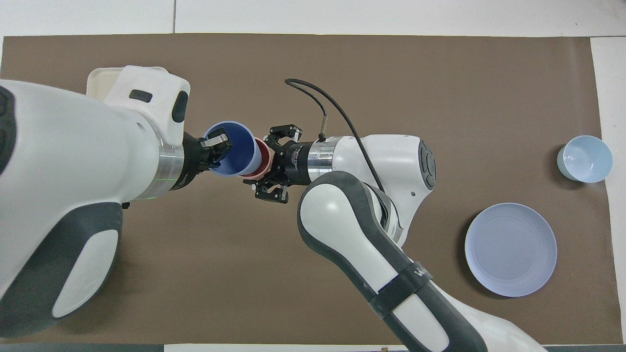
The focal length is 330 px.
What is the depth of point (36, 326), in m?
0.228
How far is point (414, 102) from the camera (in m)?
0.882
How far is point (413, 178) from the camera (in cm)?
42.7
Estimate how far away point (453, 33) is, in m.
0.907
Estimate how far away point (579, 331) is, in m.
0.814
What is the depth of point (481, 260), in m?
0.829
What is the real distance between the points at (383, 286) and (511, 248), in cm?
65.2
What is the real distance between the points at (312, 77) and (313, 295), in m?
0.558
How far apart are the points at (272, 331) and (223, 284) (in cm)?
16.5
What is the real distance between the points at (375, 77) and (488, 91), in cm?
30.0
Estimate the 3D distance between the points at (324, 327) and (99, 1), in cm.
105.4
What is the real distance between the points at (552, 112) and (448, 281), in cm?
52.1
